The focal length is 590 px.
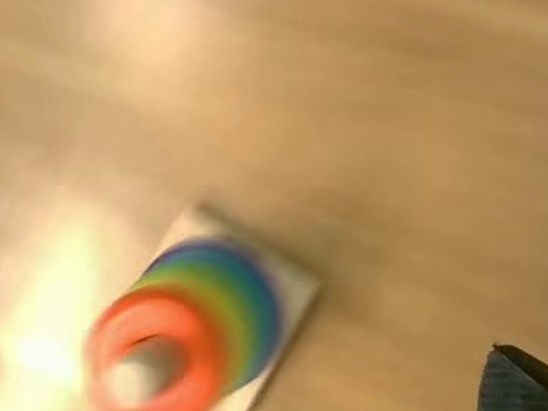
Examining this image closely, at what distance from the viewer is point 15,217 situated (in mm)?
339

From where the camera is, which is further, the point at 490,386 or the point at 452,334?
the point at 452,334

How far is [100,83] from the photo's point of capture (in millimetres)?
343

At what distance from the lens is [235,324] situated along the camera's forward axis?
9.04 inches

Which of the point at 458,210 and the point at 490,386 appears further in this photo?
the point at 458,210

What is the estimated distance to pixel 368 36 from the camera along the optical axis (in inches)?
13.42

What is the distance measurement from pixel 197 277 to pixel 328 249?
124 millimetres

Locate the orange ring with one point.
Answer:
(109, 362)

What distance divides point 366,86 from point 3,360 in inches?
10.39

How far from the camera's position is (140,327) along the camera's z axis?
19.8 centimetres

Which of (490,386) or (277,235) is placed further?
(277,235)

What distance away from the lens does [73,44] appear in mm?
344

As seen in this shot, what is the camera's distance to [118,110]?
0.341 metres

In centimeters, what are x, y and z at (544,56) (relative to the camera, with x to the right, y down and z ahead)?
(15.3, -8.5, 33.9)

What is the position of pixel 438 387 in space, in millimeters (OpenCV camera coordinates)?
(88, 97, 329)

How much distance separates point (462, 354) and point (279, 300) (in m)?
0.105

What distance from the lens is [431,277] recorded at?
33.3cm

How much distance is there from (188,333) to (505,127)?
8.98 inches
